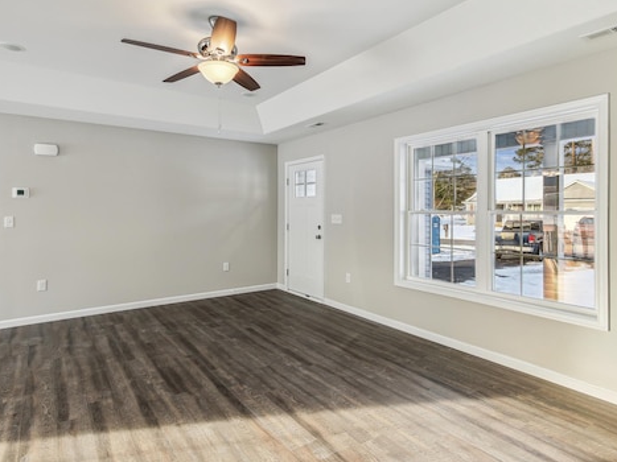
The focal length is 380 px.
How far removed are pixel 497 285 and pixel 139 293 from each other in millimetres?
4477

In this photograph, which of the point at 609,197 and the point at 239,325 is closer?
the point at 609,197

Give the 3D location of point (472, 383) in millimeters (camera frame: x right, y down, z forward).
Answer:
(1306, 1221, 3161)

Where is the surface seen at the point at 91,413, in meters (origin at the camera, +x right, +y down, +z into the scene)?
(-1.48, 1.25, 2.58)

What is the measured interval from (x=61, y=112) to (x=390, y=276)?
4316 mm

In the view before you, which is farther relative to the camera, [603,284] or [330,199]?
[330,199]

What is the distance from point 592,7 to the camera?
2.39 m

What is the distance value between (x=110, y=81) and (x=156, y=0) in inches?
80.4

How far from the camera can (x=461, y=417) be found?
2647mm

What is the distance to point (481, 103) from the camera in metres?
3.64

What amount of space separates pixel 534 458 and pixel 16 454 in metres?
2.92

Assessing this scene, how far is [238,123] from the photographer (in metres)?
5.37

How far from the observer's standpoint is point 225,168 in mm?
6044

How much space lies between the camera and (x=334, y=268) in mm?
5455

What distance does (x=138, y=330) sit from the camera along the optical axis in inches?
172

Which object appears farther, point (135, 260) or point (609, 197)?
point (135, 260)

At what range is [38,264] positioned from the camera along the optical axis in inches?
181

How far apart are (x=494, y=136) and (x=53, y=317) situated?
5.39 meters

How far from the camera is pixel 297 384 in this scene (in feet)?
10.2

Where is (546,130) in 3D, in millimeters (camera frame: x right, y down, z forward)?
(2007, -859, 3343)

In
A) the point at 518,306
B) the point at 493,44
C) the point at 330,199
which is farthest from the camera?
the point at 330,199

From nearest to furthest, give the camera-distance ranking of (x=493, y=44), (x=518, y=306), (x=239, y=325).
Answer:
(x=493, y=44)
(x=518, y=306)
(x=239, y=325)

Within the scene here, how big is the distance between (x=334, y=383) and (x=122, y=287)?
3481 mm
